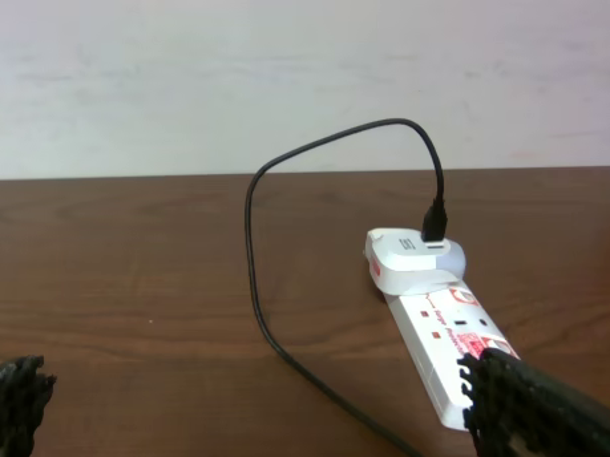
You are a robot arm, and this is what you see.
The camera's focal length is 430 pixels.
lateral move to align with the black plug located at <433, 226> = Right: 14.7 centimeters
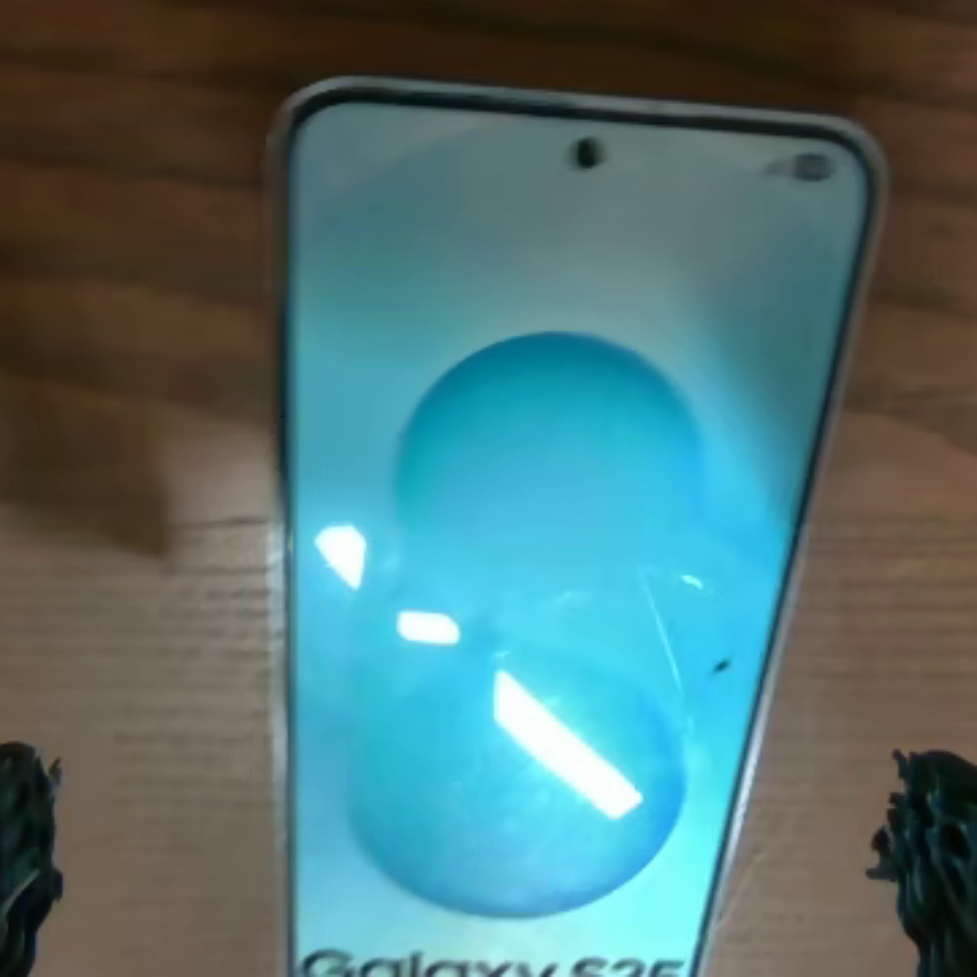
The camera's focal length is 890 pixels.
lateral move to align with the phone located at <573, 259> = Right: 1.3 centimeters
